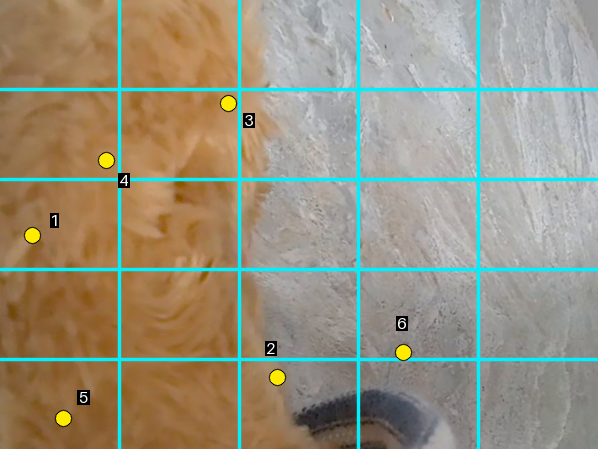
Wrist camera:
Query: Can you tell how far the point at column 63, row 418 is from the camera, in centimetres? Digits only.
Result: 8.9
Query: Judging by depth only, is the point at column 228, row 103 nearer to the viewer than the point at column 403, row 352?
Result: Yes.
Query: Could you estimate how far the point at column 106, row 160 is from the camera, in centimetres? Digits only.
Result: 9.8
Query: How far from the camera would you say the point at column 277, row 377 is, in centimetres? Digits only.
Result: 10.4
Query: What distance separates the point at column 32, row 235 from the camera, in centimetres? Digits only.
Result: 9.4
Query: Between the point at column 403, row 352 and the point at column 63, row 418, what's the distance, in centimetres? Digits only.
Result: 22.5
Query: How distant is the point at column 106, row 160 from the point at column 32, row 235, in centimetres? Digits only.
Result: 1.5
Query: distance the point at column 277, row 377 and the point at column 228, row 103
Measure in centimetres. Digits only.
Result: 4.6
